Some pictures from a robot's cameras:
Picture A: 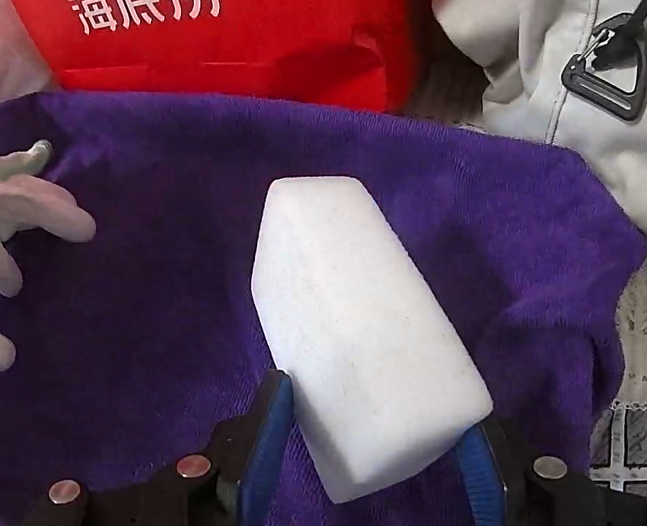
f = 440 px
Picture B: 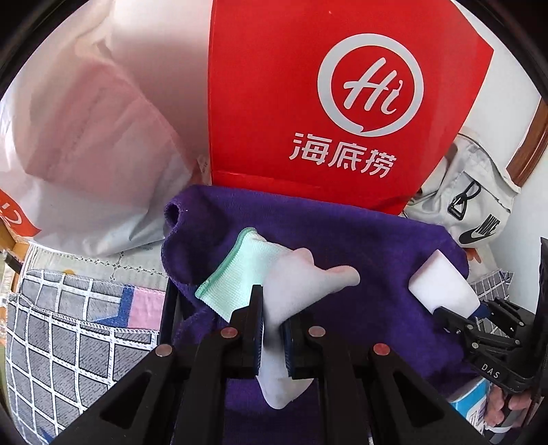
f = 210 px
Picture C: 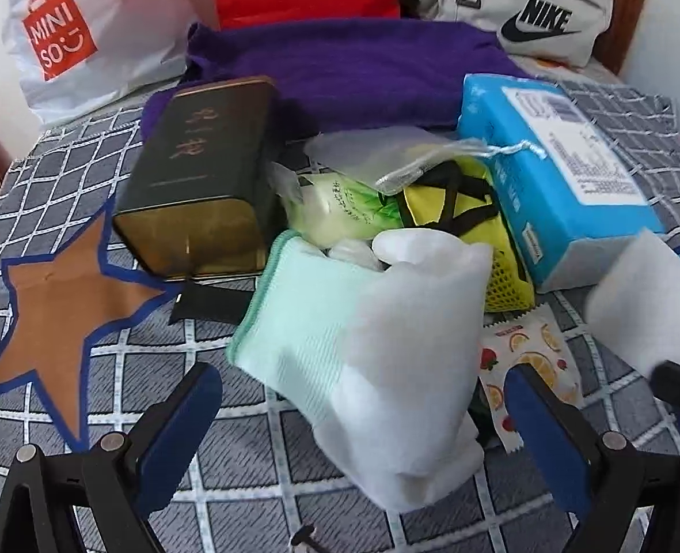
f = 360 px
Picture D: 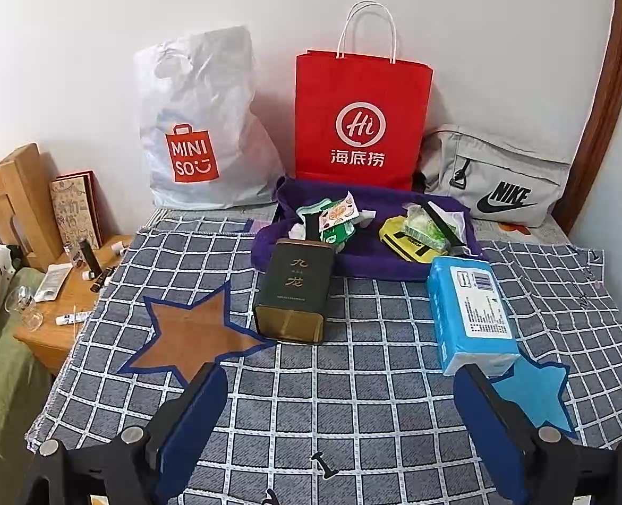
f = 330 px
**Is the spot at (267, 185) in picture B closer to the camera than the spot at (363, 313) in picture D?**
Yes

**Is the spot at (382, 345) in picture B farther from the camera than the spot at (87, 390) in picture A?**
No

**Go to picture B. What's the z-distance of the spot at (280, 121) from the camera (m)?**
0.135 m

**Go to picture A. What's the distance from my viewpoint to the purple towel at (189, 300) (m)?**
0.175 m

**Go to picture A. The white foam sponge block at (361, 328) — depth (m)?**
0.097 m

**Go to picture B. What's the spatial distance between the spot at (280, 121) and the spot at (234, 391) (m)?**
0.198 m

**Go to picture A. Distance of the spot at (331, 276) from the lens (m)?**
0.105 m

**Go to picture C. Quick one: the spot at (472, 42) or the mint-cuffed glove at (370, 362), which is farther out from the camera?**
The spot at (472, 42)

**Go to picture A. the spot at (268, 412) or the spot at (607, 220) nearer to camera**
The spot at (268, 412)

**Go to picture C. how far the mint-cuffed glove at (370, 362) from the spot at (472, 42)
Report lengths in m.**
0.385 m

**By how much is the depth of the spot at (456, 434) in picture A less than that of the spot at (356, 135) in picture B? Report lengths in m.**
0.054 m

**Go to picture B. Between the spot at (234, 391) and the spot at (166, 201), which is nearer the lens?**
The spot at (234, 391)

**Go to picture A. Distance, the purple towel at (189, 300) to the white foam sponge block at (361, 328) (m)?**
0.101 m

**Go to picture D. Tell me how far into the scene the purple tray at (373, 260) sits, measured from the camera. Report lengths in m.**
0.446 m

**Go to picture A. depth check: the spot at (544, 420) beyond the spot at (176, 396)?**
No

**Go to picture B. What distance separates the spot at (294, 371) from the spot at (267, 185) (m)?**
0.158 m

